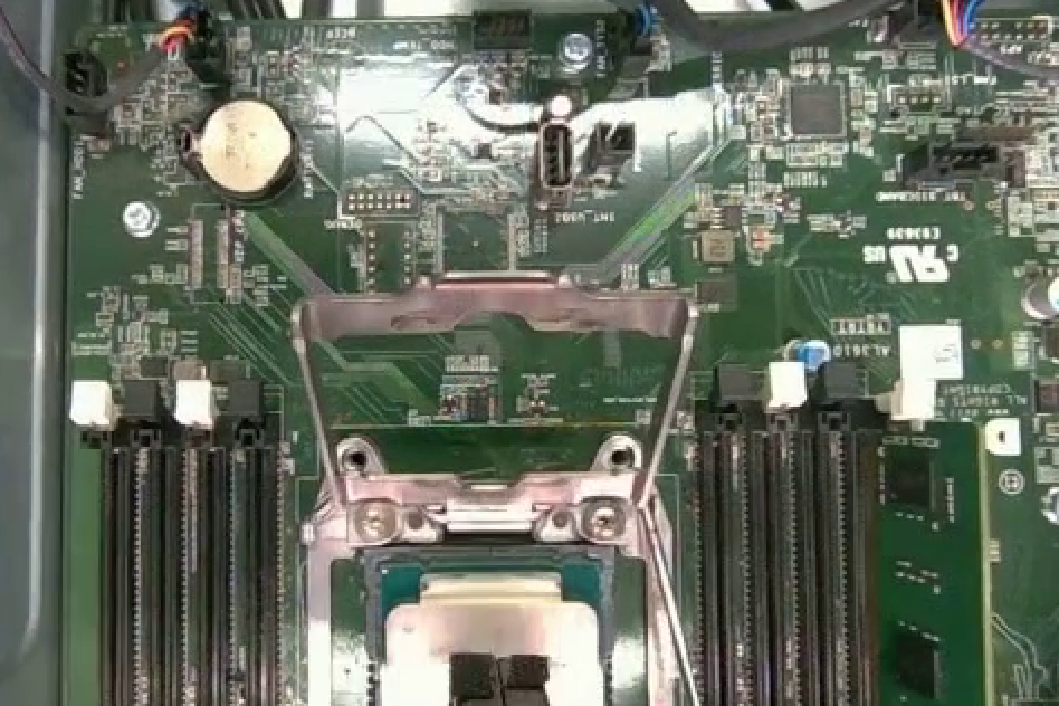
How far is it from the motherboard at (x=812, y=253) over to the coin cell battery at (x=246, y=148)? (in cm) 12.2 centimeters
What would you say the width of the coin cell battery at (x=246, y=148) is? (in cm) 2.2 centimeters
